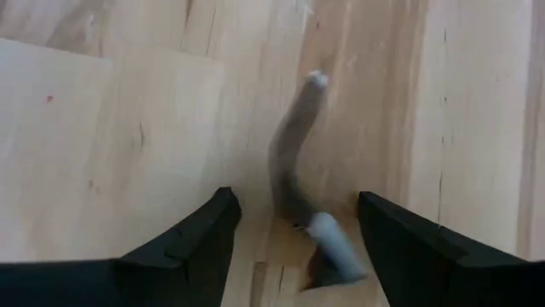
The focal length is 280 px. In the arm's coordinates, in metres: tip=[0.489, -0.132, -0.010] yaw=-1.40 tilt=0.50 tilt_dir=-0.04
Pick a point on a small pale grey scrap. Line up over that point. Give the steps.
Small pale grey scrap: pixel (337, 250)
Where the gripper would land: (300, 204)
Error right in the picture ≈ 0.012 m
Error up in the picture ≈ -0.016 m
Picture right, in the arm's axes = (cos(yaw), sin(yaw)) = (cos(-1.40), sin(-1.40)) = (0.170, -0.985)
Picture up, in the arm's axes = (-sin(yaw), cos(yaw)) = (0.985, 0.170)
Move = error right × picture right + error up × picture up = 0.012 × (0.170, -0.985) + (-0.016) × (0.985, 0.170) = (-0.014, -0.015) m
Target = tip + move = (0.489, -0.132) + (-0.014, -0.015) = (0.475, -0.147) m
Distance to move = √((-0.014)² + (-0.015)²) = 0.021 m
Already lined up (within 0.02 m)? 0.021 ≥ 0.02, so no
